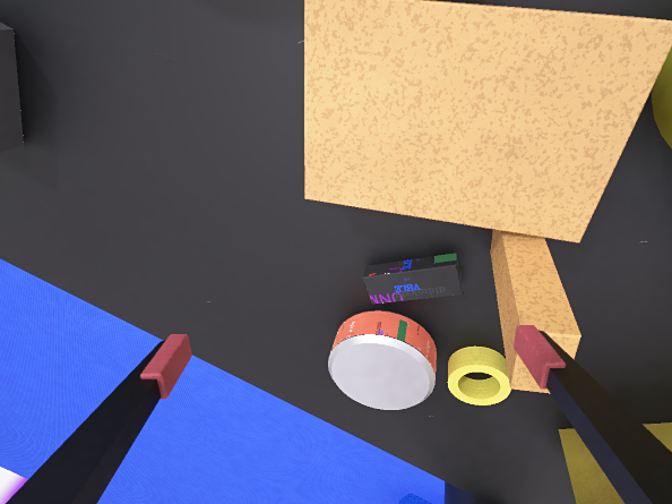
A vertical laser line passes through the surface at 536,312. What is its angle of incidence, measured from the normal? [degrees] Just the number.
90
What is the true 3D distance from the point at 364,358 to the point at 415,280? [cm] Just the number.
7
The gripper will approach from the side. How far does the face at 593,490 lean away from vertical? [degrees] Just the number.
0
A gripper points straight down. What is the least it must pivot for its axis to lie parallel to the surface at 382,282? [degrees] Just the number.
90
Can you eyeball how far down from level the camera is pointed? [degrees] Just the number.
53
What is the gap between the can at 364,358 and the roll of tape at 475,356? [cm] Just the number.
1
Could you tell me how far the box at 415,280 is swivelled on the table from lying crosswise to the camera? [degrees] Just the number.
20
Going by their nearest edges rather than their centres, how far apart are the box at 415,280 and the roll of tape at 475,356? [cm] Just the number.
6
